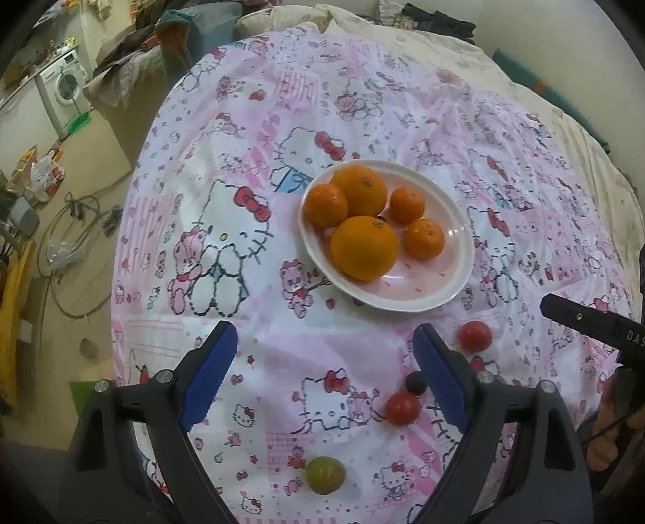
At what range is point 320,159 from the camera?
11.86 inches

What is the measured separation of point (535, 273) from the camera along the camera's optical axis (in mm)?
270

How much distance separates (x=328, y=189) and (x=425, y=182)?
151mm

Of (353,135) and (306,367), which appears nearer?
(306,367)

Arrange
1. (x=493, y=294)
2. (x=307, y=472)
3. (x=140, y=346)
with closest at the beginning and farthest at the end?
1. (x=307, y=472)
2. (x=140, y=346)
3. (x=493, y=294)

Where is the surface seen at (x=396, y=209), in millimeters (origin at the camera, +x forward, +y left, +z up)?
(267, -82, 56)

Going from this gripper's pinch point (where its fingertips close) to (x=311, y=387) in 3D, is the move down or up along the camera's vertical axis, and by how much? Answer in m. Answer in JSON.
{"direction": "down", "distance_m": 0.068}

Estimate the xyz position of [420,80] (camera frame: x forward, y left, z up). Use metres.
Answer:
(0.497, -0.255, 0.472)

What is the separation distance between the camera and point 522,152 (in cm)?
37.6

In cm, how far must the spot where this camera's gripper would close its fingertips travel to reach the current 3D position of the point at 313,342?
7.5

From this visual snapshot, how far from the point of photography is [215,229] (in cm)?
21.3

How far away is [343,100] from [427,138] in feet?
0.543

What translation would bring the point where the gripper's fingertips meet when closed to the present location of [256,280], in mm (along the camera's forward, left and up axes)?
(67, 55, 17)

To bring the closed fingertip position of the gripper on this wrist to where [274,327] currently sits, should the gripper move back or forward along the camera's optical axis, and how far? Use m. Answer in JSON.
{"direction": "forward", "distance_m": 0.059}

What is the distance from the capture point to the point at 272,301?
20.0 cm

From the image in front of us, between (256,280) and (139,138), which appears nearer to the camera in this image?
(256,280)

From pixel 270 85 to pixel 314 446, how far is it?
1.628ft

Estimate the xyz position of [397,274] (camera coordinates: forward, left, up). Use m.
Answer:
(0.249, -0.076, -0.016)

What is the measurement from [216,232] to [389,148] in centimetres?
26.6

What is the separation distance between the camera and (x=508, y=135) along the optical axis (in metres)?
0.414

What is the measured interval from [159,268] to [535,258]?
1.623 feet

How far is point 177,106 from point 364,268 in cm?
34.6

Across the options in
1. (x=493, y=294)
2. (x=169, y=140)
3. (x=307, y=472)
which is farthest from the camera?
(x=169, y=140)

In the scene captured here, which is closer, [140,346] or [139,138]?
[140,346]

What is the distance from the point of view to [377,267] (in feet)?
0.689

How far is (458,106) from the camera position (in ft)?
1.429

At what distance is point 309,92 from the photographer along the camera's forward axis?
1.240ft
